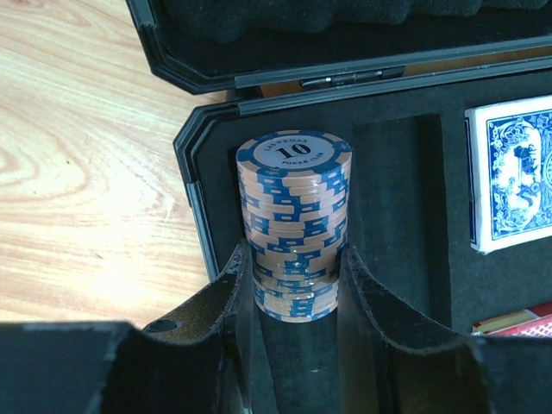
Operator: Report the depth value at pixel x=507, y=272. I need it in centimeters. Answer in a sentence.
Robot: The camera sees pixel x=507, y=272 at a depth of 17.3 centimetres.
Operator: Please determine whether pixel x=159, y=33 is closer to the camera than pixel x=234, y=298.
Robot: no
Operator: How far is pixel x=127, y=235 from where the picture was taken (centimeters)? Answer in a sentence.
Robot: The distance from the camera to pixel x=127, y=235 is 19.9 centimetres.
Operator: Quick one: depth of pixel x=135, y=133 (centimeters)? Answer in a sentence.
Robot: The distance from the camera to pixel x=135, y=133 is 18.8 centimetres.
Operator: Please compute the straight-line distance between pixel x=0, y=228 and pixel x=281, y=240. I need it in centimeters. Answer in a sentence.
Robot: The actual distance between pixel x=0, y=228 and pixel x=281, y=240 is close to 14.9 centimetres.
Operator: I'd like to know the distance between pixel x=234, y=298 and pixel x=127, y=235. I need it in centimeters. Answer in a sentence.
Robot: Pixel x=234, y=298 and pixel x=127, y=235 are 12.6 centimetres apart.
